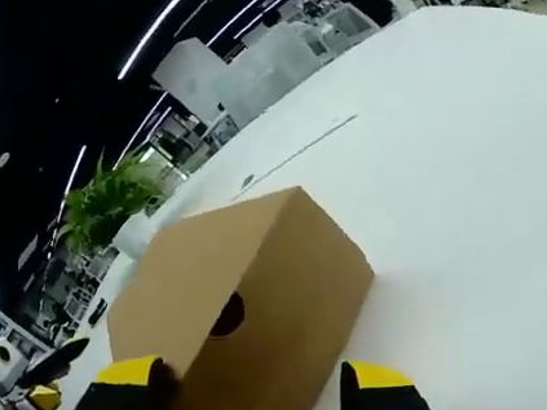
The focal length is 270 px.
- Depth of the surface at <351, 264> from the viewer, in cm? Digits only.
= 17.1
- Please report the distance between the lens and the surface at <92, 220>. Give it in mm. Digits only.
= 666
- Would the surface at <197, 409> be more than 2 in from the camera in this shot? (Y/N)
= Y
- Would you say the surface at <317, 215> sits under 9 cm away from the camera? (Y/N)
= N
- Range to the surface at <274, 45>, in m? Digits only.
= 0.979
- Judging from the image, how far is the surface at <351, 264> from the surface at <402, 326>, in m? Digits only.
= 0.054
